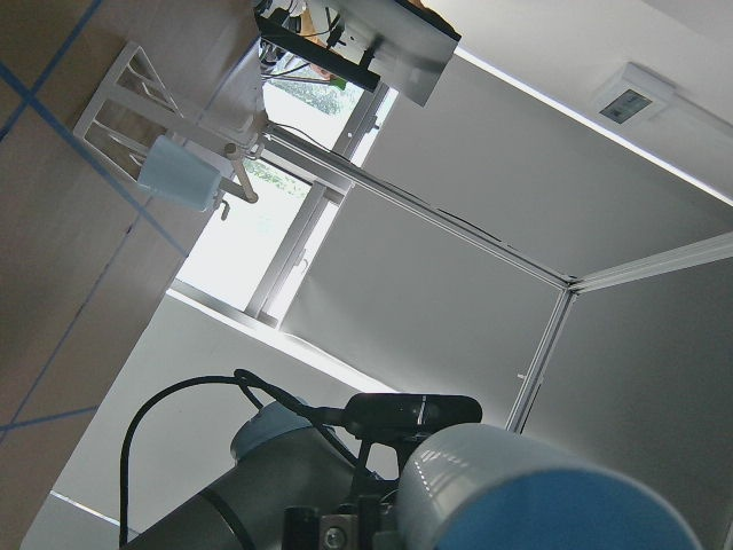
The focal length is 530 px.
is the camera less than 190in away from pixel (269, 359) yes
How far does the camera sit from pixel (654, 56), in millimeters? 2226mm
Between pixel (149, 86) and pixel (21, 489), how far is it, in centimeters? 80.0cm
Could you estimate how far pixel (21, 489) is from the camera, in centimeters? 100.0cm
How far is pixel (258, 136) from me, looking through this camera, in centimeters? 135.3cm
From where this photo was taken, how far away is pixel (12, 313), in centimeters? 67.8cm
